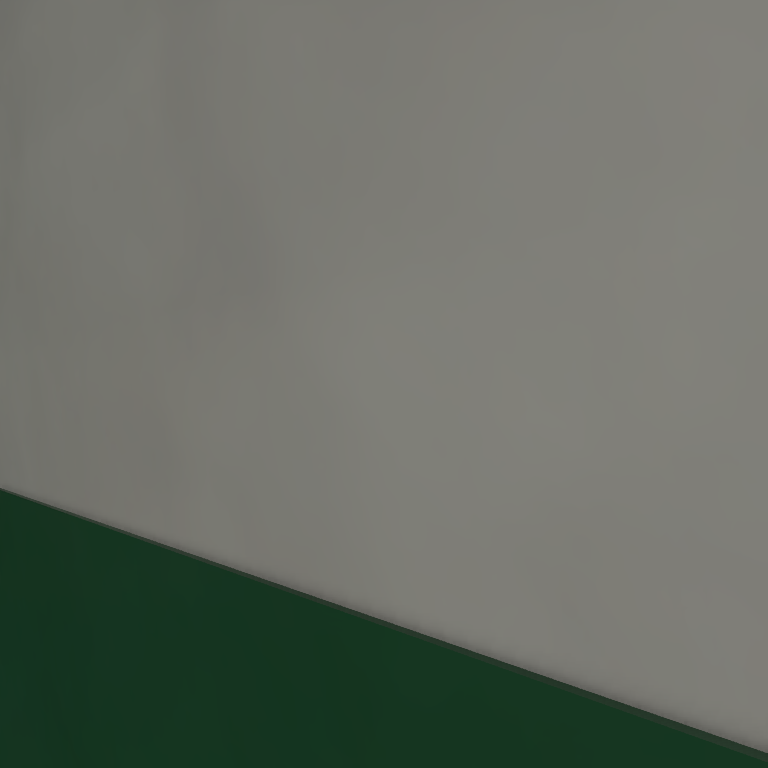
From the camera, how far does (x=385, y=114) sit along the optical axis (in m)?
0.27

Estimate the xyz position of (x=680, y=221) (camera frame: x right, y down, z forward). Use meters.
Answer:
(0.076, -0.042, 0.188)

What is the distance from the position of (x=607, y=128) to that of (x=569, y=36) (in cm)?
3.0

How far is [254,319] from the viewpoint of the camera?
35.1 cm

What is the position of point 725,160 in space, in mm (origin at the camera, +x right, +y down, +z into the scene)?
(83, -54, 179)

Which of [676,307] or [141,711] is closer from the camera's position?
[676,307]

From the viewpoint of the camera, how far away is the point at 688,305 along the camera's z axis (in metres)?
0.19

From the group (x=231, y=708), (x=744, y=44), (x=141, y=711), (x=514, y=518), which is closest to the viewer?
(x=744, y=44)

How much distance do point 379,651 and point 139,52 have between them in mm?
353

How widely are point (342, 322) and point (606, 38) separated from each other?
143 mm

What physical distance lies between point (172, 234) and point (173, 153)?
4.3 centimetres

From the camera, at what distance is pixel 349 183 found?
0.29 metres

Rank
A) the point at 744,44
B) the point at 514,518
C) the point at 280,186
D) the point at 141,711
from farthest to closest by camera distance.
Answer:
the point at 141,711 → the point at 280,186 → the point at 514,518 → the point at 744,44

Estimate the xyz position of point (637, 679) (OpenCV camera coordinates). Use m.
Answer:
(0.072, 0.084, 0.209)

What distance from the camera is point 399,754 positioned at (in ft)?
0.94

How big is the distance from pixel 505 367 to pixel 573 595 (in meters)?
0.07

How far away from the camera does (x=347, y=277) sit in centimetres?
29.4

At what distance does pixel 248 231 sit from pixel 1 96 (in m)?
0.44

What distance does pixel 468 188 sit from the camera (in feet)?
0.79

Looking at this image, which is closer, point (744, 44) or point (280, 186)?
point (744, 44)

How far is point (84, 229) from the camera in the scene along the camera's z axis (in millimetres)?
513

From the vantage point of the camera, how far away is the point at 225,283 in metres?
0.37

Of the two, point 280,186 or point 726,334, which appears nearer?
point 726,334
